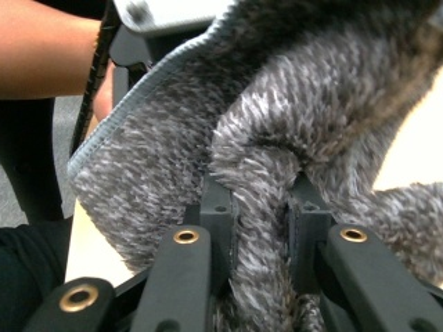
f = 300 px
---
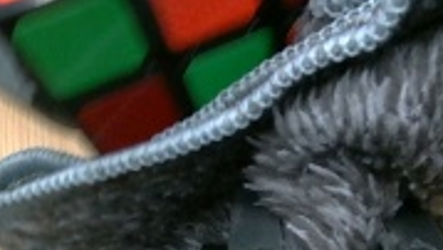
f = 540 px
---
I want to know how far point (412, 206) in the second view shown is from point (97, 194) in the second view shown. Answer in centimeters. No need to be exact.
5
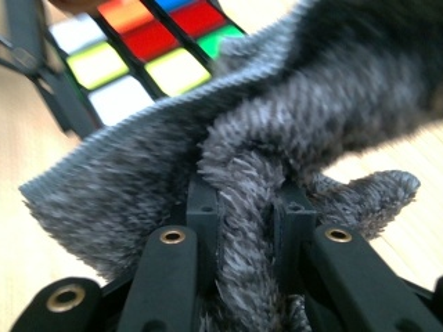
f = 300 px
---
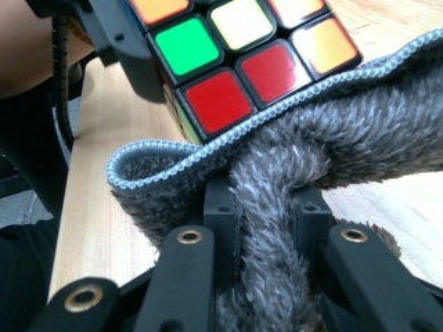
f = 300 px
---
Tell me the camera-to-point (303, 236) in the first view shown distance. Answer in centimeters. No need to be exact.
7
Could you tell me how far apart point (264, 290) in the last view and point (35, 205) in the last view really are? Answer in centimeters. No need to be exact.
137
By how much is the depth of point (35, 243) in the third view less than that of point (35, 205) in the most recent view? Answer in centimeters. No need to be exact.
105
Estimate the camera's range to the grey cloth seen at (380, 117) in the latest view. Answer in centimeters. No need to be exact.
8
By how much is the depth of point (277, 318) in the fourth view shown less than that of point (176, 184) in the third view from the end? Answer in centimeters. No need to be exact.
2
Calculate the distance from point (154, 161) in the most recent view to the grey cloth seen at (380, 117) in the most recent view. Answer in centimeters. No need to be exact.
7
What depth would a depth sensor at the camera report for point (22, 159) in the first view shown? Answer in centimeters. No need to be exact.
42
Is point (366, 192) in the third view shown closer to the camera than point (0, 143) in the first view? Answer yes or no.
yes
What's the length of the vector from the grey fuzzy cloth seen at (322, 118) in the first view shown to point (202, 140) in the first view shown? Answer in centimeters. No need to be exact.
4
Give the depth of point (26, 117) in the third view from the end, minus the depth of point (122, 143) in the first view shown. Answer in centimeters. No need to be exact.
17
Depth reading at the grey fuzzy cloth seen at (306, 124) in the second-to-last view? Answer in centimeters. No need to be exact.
9
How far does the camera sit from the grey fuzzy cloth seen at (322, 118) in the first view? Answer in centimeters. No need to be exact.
8
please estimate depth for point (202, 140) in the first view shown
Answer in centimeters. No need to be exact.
9
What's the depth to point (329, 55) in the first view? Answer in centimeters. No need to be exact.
8
